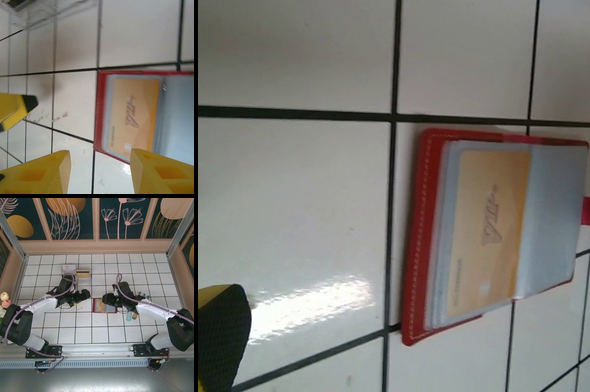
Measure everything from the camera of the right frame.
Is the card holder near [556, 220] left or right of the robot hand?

Right

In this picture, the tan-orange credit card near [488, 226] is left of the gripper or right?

Right

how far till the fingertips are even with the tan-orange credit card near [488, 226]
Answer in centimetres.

10.0 centimeters

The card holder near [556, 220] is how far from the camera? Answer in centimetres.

24.7 centimeters

